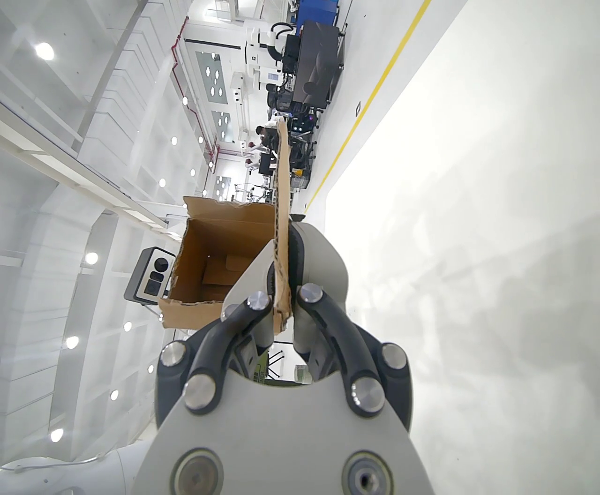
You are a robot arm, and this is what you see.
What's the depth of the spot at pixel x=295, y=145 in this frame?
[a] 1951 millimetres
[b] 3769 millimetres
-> [b] 3769 millimetres
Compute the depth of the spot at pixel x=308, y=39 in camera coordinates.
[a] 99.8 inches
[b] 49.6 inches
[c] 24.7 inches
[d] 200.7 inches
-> [a] 99.8 inches
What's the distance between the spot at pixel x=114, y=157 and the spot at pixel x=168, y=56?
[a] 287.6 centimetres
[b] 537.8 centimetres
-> [a] 287.6 centimetres
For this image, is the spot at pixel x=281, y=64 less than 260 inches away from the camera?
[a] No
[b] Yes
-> [b] Yes
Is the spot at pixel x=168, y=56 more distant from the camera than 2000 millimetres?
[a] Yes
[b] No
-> [a] Yes
